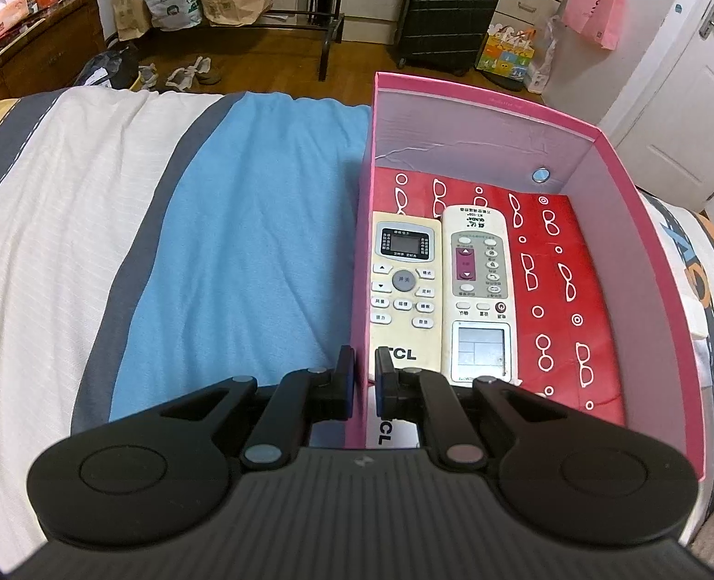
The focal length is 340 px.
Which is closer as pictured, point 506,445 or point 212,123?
point 506,445

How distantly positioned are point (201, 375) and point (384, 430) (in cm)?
12.0

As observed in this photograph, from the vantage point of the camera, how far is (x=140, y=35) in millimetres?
883

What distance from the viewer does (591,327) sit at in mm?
224

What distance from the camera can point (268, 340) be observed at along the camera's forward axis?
0.727ft

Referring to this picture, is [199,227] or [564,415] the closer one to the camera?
[564,415]

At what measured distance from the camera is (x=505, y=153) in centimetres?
26.5

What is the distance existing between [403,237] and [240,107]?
24.9 centimetres

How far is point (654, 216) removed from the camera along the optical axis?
13.89 inches

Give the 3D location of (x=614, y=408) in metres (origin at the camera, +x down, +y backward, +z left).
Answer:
(0.091, -0.190, -0.189)

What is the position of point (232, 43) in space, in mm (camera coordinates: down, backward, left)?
(-1081, -1158, 556)

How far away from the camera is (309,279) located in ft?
0.807

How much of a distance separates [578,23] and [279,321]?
5.105 feet

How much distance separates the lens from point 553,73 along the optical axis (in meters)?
1.213

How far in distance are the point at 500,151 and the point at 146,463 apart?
0.309m

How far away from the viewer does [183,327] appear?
0.216 m

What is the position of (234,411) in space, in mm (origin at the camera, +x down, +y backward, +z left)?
(29, -75, 29)

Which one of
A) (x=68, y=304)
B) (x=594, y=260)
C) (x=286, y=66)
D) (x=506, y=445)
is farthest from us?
(x=286, y=66)

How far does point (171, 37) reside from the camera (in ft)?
3.674

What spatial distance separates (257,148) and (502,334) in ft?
0.880

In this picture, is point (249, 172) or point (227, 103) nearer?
point (249, 172)

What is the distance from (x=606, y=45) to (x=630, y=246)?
1.255 m

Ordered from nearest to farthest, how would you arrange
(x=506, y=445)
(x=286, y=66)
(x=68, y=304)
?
(x=506, y=445) → (x=68, y=304) → (x=286, y=66)
